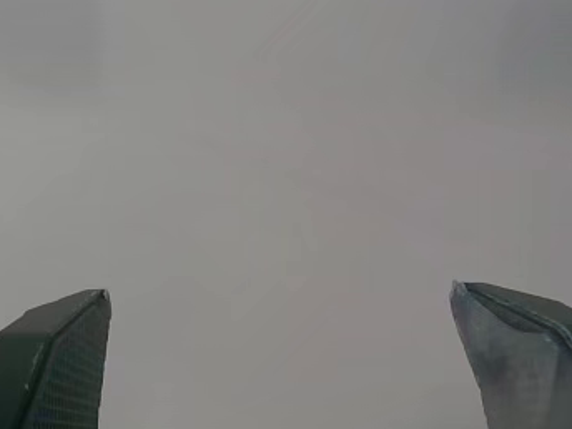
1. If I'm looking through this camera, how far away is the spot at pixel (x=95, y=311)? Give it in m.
0.089 meters
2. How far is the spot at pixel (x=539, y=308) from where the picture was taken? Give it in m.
0.082 meters
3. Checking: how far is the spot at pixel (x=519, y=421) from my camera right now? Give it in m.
0.081 meters
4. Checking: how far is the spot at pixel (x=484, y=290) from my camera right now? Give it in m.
0.095 meters
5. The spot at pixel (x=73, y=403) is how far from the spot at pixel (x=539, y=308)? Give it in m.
0.058 meters
